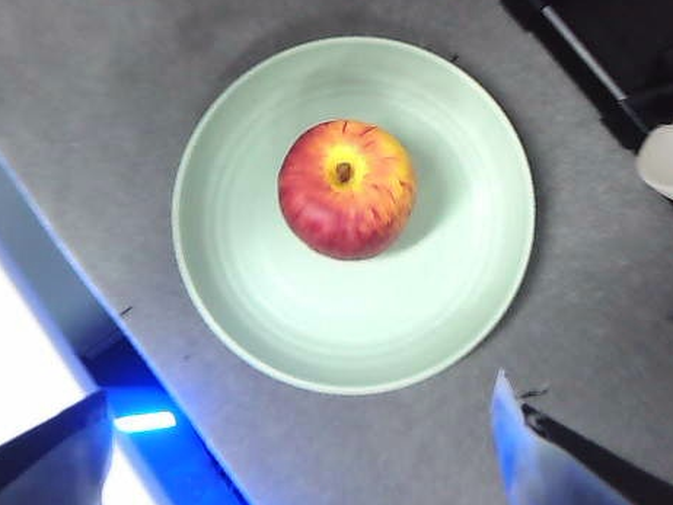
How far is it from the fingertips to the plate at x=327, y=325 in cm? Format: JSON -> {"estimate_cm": 24.8}
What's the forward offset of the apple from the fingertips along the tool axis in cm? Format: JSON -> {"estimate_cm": 19.7}
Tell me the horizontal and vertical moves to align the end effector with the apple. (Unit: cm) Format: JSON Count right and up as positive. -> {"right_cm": 1.9, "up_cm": 0.3}
